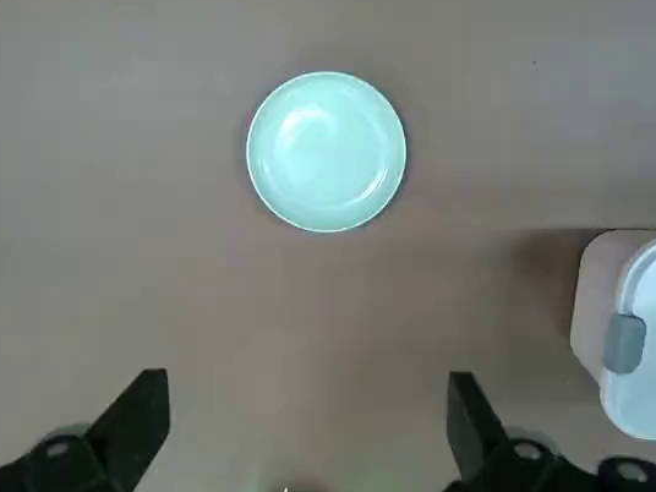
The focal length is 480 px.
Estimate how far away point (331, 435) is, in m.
0.698
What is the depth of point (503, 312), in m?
0.661
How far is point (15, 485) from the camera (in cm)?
9.4
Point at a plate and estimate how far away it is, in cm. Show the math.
Position in the image: (324, 152)
Endpoints: (326, 72), (326, 233)
Size in pixels = 233 − 72 = 161 px
Actual size ≈ 20.0 cm
Depth = focal length × actual size / size in pixels = 480 × 20.0 / 161 = 59.6 cm
